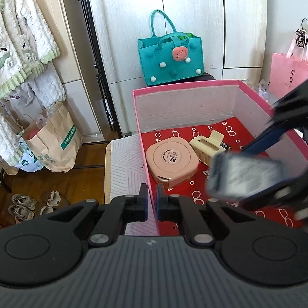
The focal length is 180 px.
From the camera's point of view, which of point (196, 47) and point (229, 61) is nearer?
point (196, 47)

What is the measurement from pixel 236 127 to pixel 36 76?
0.869 m

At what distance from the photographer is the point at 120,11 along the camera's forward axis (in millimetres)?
645

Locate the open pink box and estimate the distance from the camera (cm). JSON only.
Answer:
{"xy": [194, 99], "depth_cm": 30.8}

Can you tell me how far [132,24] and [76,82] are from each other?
505 mm

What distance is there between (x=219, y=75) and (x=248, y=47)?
0.983ft

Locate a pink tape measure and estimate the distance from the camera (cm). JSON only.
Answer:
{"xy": [172, 162], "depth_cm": 26.5}

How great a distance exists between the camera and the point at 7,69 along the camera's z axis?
460 mm

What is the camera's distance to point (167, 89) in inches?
11.35

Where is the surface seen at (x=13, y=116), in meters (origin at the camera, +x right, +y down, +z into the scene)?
(-1.058, -0.270, 1.002)

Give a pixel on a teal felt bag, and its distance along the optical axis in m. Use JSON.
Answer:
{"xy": [170, 61], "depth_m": 0.719}

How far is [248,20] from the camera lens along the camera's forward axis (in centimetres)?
73.4

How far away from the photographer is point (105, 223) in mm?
68

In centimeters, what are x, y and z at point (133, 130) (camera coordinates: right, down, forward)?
(-14.5, -15.8, 121.2)

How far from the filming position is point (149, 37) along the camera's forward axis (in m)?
0.771

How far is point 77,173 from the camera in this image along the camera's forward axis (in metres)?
1.180

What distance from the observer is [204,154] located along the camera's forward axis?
27.3 cm

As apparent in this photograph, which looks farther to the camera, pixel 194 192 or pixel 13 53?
pixel 13 53

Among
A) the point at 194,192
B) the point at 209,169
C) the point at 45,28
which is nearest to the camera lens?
the point at 194,192

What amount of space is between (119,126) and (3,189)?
1078mm
